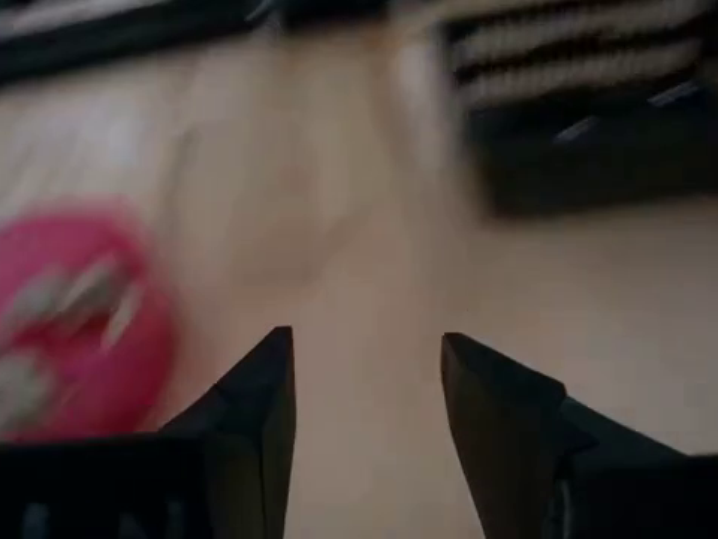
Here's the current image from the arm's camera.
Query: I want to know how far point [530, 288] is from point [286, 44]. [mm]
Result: 278
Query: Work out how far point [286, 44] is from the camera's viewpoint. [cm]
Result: 37.0
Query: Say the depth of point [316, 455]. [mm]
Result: 169
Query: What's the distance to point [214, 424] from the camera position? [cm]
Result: 6.2
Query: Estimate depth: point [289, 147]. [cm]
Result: 28.5
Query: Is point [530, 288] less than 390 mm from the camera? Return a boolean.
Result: true
